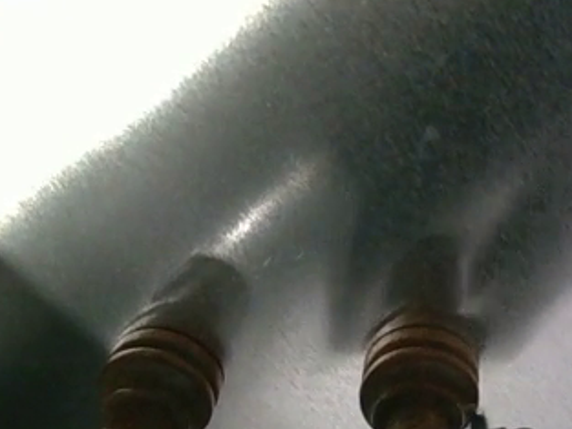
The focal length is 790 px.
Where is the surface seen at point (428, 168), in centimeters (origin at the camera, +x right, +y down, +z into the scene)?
(1.8, -0.6, 9.5)

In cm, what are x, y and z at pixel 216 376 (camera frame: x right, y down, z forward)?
(-0.9, 2.3, 11.2)

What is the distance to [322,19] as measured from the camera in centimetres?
8.9

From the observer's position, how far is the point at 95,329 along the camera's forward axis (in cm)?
11.7

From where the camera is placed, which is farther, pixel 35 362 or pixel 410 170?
pixel 35 362

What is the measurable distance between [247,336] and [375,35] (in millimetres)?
47

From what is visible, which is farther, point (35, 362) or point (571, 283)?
point (35, 362)

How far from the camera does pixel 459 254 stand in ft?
0.327

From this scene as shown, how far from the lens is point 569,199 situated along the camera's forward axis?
0.305 ft

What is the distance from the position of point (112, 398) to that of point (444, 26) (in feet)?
0.205

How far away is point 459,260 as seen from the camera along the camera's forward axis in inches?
3.93

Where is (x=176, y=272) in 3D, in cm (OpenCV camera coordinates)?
(-1.4, 0.8, 11.0)

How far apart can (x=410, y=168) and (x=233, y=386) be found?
4.4 cm

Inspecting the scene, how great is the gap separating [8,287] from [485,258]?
66 millimetres

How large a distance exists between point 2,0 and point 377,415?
6.8cm

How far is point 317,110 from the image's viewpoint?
9.5cm

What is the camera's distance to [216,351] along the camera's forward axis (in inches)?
4.48

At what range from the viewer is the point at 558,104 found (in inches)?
3.45

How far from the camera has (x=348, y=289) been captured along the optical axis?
105mm

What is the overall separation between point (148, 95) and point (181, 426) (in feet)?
0.140

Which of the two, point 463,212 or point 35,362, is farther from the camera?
point 35,362
